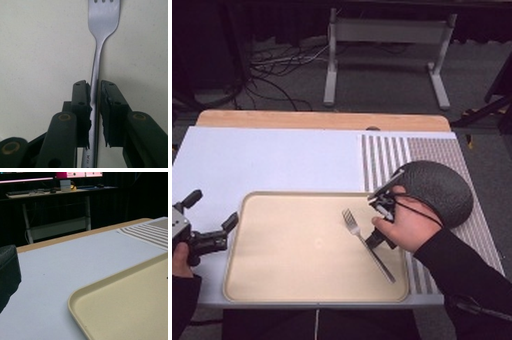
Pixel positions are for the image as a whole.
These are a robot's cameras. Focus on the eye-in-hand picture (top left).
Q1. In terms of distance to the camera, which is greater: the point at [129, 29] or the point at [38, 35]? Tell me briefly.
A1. My answer is the point at [38, 35].

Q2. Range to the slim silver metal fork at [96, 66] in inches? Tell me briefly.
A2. I'd say 4.8 in.

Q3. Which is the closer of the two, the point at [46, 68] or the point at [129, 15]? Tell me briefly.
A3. The point at [129, 15] is closest.

